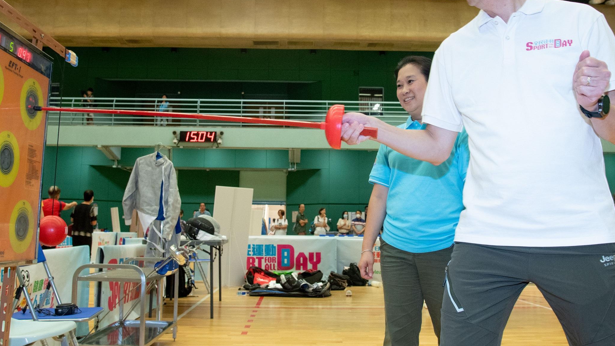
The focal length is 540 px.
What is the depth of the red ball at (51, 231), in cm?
336.1
